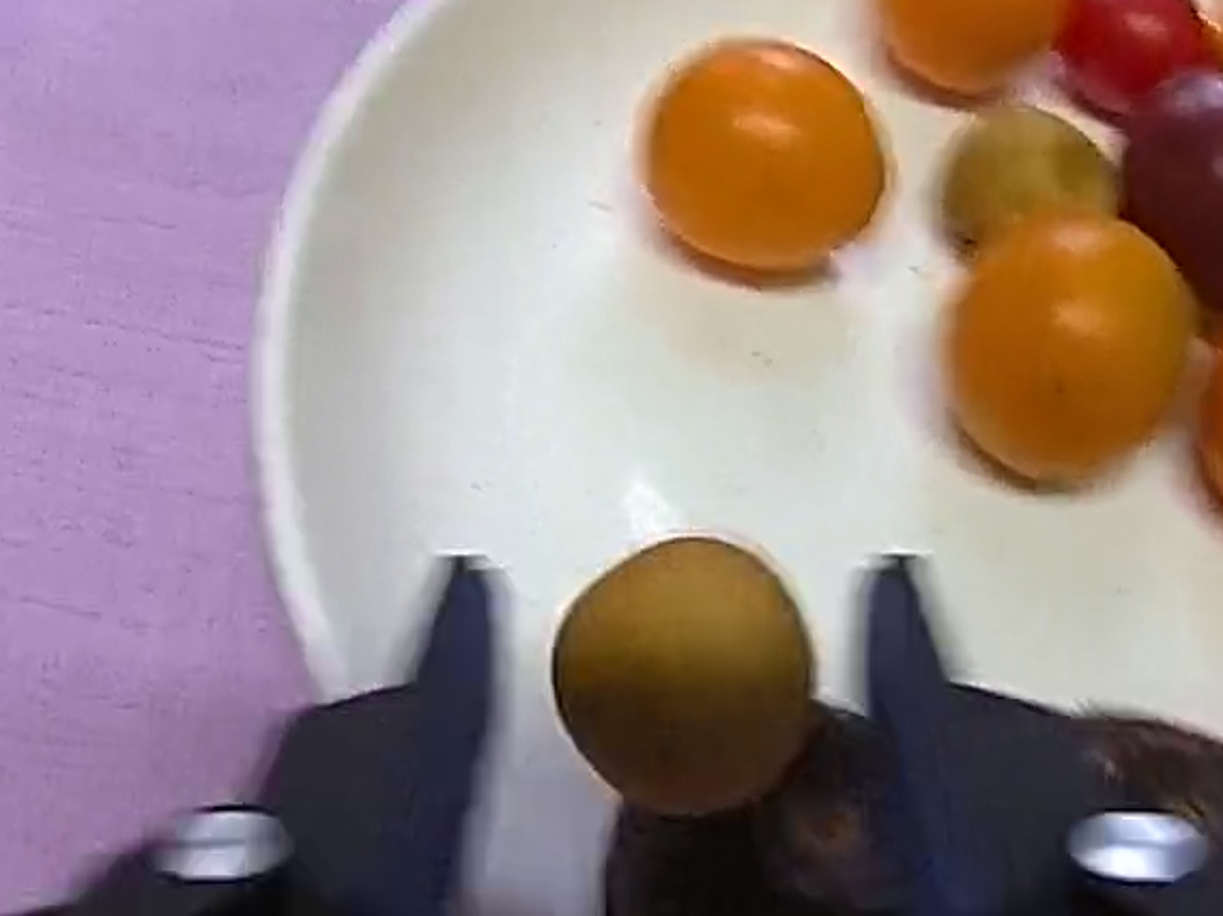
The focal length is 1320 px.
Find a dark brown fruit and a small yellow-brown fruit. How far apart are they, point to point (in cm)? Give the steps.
Dark brown fruit: at (781, 882), depth ≈ 12.3 cm
Small yellow-brown fruit: at (688, 678), depth ≈ 10.3 cm
Difference across the image ≈ 3.0 cm
Depth difference = 12.3 − 10.3 = 2.0 cm
Distance = √(difference across the image² + depth difference²) = √(3.0² + 2.0²) = 3.6 cm
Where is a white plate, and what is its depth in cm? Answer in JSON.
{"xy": [480, 345], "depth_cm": 19.5}
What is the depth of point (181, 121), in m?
0.22
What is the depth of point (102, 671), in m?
0.16
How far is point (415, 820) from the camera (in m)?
0.09
